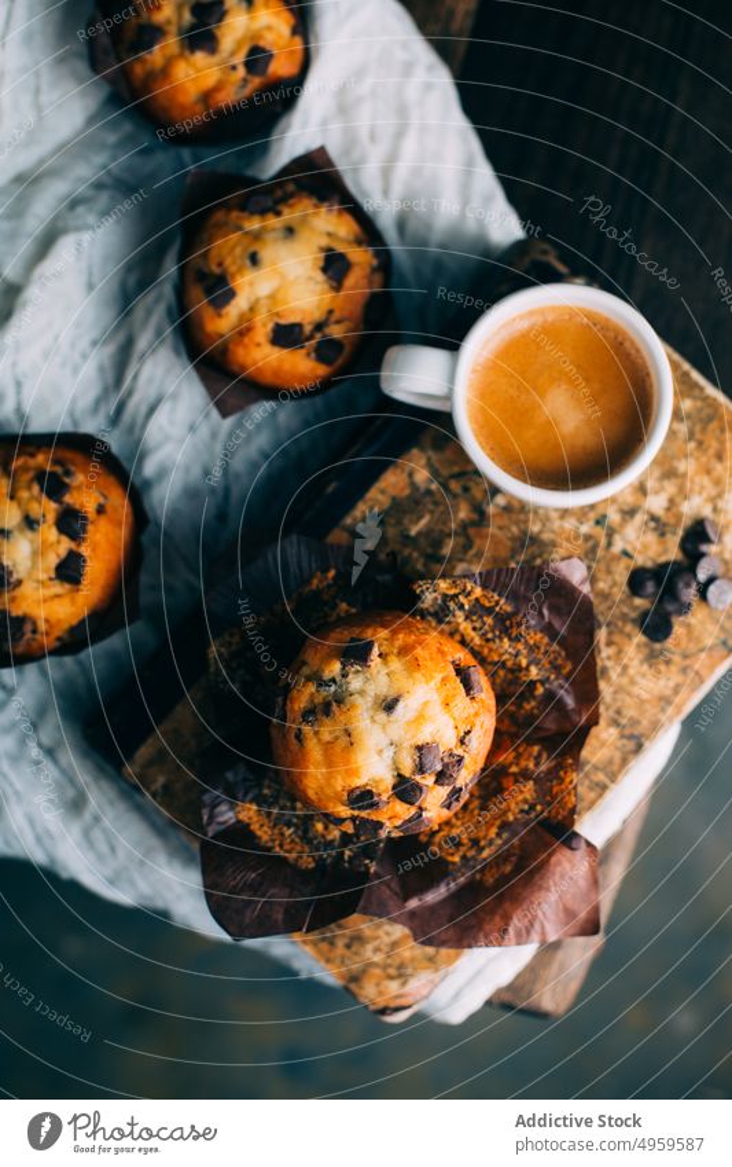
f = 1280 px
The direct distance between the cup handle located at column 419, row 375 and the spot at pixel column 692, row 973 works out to 252mm.
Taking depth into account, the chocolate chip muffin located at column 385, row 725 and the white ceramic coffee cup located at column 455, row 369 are 107mm apart.
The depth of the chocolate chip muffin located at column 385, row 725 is 378mm.
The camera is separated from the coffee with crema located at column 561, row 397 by 398mm.
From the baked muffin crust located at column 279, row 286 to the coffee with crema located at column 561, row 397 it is 97mm.
